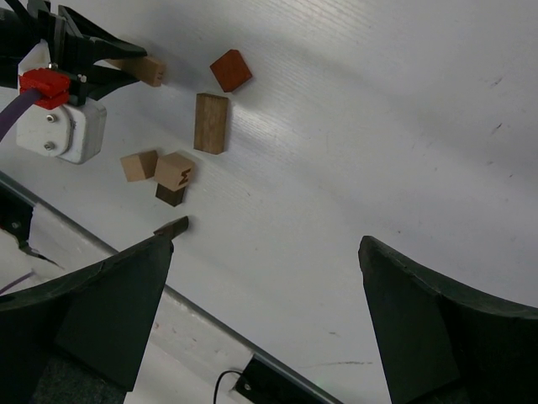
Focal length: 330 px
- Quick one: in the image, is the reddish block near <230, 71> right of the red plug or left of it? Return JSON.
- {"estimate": "right"}
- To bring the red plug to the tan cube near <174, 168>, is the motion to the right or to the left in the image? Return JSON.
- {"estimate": "right"}
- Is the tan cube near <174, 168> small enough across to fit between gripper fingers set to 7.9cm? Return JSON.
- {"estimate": true}
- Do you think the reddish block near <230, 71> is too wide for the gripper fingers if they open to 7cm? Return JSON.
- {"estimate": false}
